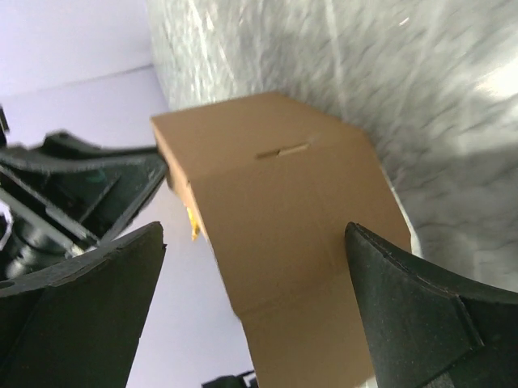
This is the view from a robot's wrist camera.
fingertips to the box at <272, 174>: 28 millimetres
